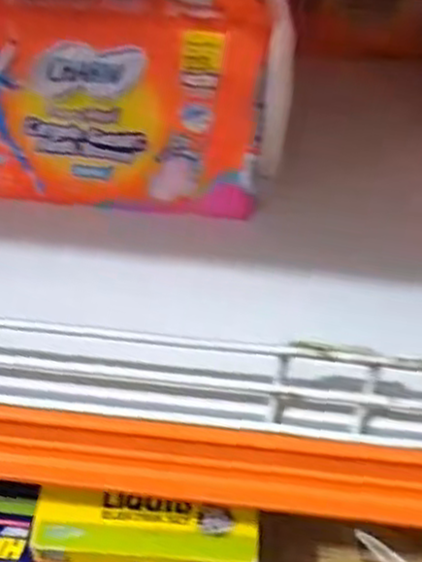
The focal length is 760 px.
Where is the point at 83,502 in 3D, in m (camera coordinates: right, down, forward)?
(-0.063, 0.109, 0.364)

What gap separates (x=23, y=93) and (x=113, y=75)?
4.1cm

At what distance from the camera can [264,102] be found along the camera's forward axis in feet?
1.14

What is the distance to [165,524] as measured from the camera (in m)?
0.36

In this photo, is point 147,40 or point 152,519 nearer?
point 147,40

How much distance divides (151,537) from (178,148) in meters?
0.18

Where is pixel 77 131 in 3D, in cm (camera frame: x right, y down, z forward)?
(-5.9, -6.6, 34.0)

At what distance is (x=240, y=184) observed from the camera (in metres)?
0.36

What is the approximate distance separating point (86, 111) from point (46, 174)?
0.04 meters

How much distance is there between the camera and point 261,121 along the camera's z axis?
0.35 meters

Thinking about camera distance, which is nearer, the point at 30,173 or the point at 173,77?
the point at 173,77

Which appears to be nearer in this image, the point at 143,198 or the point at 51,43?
the point at 51,43

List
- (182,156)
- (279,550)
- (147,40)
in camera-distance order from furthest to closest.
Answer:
(279,550) → (182,156) → (147,40)

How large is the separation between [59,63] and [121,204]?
0.07m

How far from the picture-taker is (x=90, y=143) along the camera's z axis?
1.126 feet

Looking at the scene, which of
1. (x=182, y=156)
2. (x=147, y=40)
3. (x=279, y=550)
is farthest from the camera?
(x=279, y=550)

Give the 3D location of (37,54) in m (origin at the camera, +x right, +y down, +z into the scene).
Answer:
(-0.072, -0.092, 0.319)

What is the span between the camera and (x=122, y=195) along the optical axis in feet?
1.18

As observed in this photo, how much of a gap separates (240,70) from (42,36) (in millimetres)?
82

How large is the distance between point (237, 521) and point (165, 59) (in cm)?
21.4

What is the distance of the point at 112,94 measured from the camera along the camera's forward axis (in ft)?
1.07

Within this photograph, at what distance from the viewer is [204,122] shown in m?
0.34

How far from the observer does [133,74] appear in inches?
12.65
